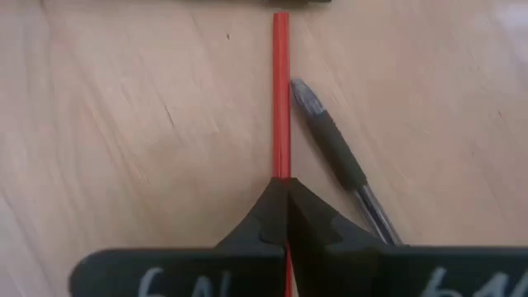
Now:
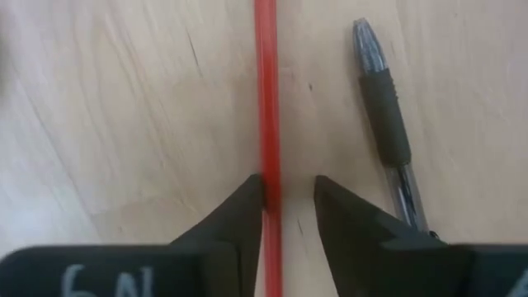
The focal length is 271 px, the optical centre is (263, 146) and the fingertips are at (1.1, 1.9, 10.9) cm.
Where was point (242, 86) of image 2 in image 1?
[216, 140]
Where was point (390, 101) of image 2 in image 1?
[333, 133]
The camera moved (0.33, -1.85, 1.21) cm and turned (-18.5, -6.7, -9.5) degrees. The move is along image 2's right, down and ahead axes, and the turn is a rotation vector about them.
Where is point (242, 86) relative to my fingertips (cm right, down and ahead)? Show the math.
In image 1: (216, 140)
Lens distortion: small
Without the rotation = (216, 140) rotated by (18.5, 6.7, 9.5) degrees = (256, 44)
Disparity in y = 44 - 86 = -42 px
Pixels from centre = 44 - 146 = -102 px
Depth = (focal length * move down - pixels from centre * move ahead) / disparity = (271 * (-1.85) - (-102) * 1.21) / (-42) = (-501.35 - (-123.42)) / (-42) = -377.93 / (-42) = 9.0 cm
Right of the camera = (x - centre x) * depth / focal length = (242 - 263) * 9.0 / 271 = -0.7 cm
Down from the camera = (y - centre y) * depth / focal length = (86 - 146) * 9.0 / 271 = -2.0 cm
From the fingertips = (right, down, depth) - fingertips = (-0.7, -2.0, 9.0) - (1.1, 1.9, 10.9) = (-1.8, -3.9, -1.9) cm
Is that point where the fingertips would close? no
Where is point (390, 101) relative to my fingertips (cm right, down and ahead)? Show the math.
In image 1: (333, 133)
Lens distortion: small
Without the rotation = (333, 133) rotated by (18.5, 6.7, 9.5) degrees = (383, 55)
Disparity in y = 55 - 101 = -46 px
Pixels from centre = 55 - 146 = -91 px
Depth = (focal length * move down - pixels from centre * move ahead) / disparity = (271 * (-1.85) - (-91) * 1.21) / (-46) = (-501.35 - (-110.11)) / (-46) = -391.24 / (-46) = 8.5 cm
Right of the camera = (x - centre x) * depth / focal length = (390 - 263) * 8.5 / 271 = 4.0 cm
Down from the camera = (y - centre y) * depth / focal length = (101 - 146) * 8.5 / 271 = -1.4 cm
From the fingertips = (right, down, depth) - fingertips = (4.0, -1.4, 8.5) - (1.1, 1.9, 10.9) = (2.9, -3.3, -2.4) cm
Is that point where the fingertips would close? no
